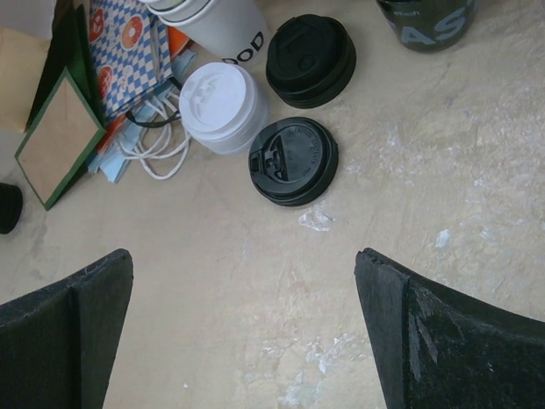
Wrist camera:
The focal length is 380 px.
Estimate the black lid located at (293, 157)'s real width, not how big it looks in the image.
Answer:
Roughly 8.8 centimeters.
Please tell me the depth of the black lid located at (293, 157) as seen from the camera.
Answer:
Roughly 37.0 centimeters.
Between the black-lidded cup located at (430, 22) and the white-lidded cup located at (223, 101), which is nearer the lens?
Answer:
The black-lidded cup.
